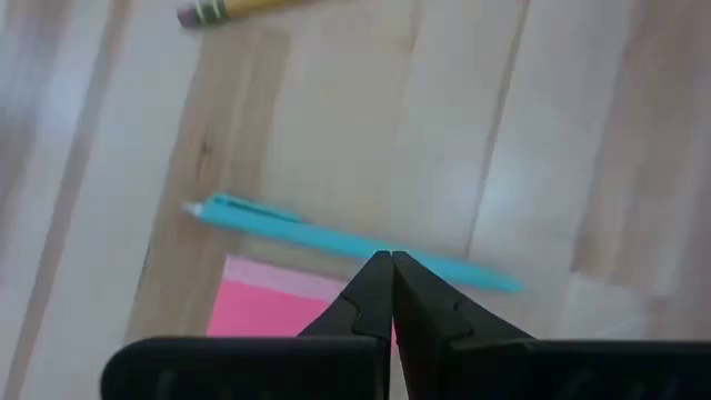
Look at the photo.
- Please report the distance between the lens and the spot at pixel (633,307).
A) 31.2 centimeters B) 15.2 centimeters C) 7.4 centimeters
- B) 15.2 centimeters
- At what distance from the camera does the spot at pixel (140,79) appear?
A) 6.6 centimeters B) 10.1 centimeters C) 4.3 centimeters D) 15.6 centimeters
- D) 15.6 centimeters
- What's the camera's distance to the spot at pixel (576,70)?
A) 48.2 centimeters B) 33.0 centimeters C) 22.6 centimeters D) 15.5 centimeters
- D) 15.5 centimeters
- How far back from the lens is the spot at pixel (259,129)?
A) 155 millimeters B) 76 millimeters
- A) 155 millimeters
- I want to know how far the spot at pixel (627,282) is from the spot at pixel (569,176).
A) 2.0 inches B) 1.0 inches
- A) 2.0 inches
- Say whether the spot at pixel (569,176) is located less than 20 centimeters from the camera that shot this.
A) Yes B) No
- A) Yes
